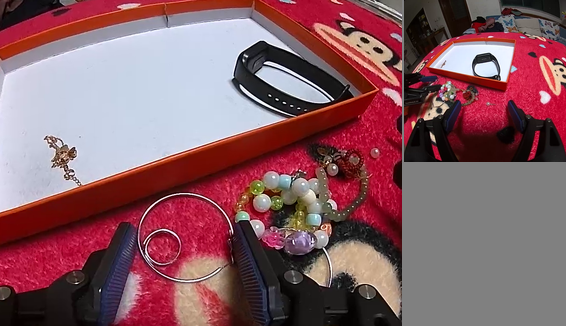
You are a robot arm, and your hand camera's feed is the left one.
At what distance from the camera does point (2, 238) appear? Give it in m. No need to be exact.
~0.10 m.
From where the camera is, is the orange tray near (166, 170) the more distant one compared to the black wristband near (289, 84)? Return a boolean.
False
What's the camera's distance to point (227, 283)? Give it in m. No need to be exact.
~0.11 m.
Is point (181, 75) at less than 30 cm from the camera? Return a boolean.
True
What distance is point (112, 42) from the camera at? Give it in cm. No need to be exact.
~23 cm.
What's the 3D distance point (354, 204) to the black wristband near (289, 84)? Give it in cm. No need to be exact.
~12 cm.
